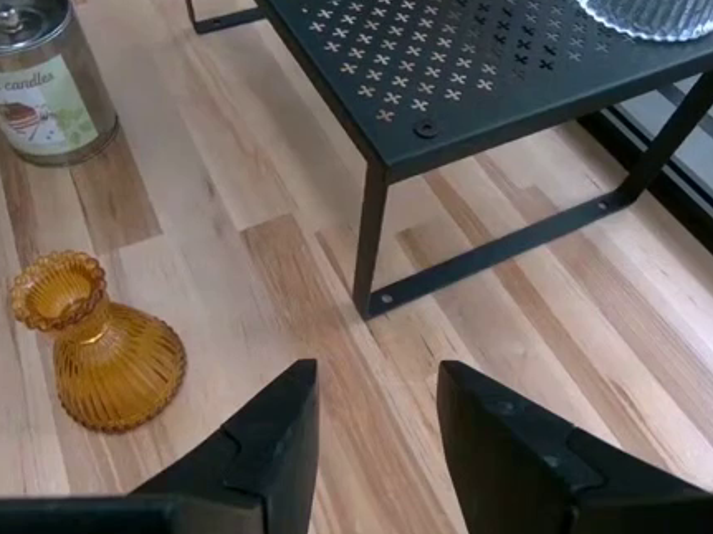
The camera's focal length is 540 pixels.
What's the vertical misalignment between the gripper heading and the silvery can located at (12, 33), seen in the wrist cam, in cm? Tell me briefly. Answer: Offset is 8.6 centimeters up.
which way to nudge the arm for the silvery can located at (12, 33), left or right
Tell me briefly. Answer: From what I can see, left.
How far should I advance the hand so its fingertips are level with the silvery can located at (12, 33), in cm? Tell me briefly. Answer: 24.3 centimeters or so.
